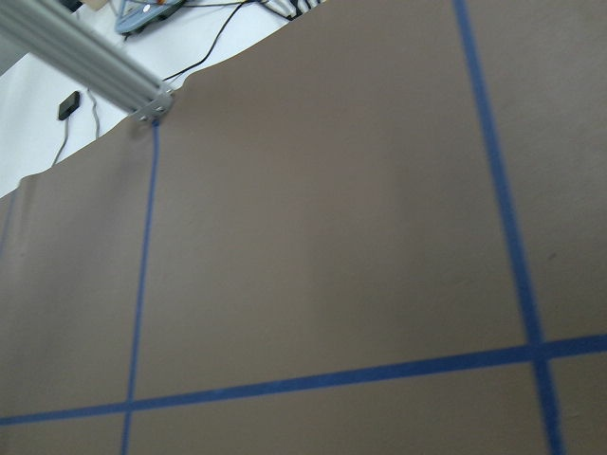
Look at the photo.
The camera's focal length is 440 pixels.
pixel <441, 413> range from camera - 0.293 m.
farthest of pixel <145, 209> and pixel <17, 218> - Pixel <17, 218>.
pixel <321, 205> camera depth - 0.405 m.
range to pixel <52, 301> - 0.598 m.
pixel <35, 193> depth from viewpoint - 0.737 m.
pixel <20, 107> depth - 1.212 m.
